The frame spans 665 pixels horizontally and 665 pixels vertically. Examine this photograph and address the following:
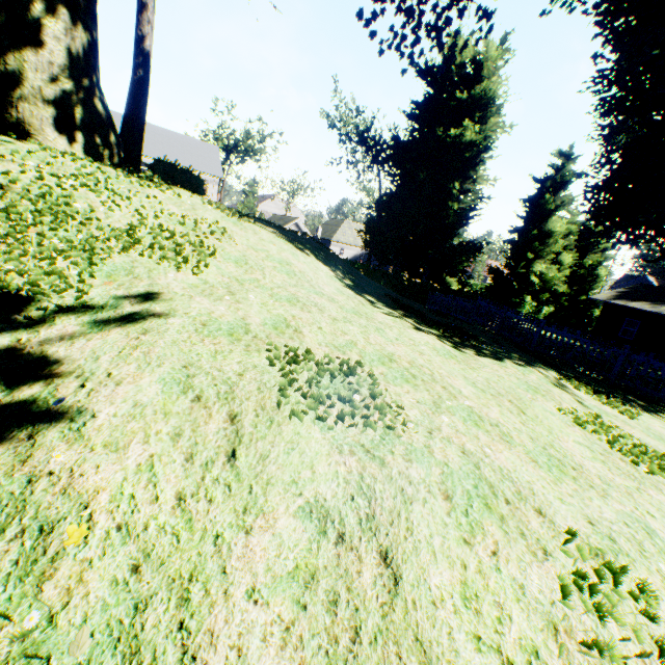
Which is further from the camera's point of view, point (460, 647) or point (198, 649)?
point (460, 647)

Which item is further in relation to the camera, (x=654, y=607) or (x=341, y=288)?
(x=341, y=288)

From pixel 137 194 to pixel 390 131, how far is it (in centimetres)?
3171

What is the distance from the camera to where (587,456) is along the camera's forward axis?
3979mm

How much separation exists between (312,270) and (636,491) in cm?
710

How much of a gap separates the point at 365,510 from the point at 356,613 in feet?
1.71

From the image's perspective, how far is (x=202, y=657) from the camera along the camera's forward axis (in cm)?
159

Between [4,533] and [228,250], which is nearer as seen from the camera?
[4,533]

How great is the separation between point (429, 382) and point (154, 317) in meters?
3.34

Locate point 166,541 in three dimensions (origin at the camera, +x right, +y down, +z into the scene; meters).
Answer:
(-0.96, 1.22, 1.93)

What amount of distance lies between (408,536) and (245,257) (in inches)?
232

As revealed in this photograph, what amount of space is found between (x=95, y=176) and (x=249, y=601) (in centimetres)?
793

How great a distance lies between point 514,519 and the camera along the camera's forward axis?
99.4 inches

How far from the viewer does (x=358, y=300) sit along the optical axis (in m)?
7.90

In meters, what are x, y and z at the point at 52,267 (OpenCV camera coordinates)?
(-3.29, -0.76, 3.91)

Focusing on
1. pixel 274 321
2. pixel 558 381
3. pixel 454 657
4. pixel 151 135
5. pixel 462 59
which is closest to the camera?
pixel 454 657

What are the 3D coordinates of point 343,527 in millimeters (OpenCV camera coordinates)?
(67, 1189, 2029)

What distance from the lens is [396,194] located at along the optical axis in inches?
1433

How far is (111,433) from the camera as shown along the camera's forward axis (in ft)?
7.12

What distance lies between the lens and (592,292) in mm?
41719

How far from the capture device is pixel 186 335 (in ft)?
11.2

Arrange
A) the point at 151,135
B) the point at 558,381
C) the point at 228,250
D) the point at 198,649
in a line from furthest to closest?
the point at 151,135 → the point at 558,381 → the point at 228,250 → the point at 198,649

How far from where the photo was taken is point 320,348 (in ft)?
14.0
